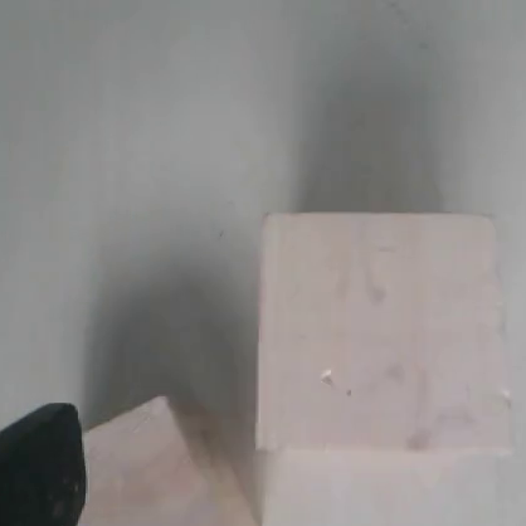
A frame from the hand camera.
[request] The largest cube at (x=379, y=342): how wide in meters? Tell me briefly.
[reply] Around 0.076 m, I'd say.
[request] From the camera, how far is the largest cube at (x=379, y=342) in meters? Answer in a sentence.
[reply] The largest cube at (x=379, y=342) sits about 0.196 m away.
